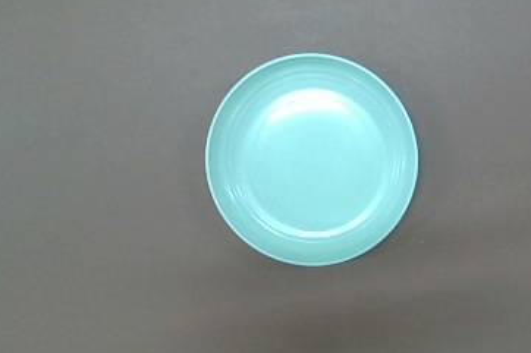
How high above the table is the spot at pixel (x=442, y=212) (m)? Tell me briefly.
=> Its height is 0.000 m.
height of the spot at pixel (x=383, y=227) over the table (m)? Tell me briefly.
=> Its height is 0.021 m.
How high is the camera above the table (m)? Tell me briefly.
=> The camera is at 0.552 m.
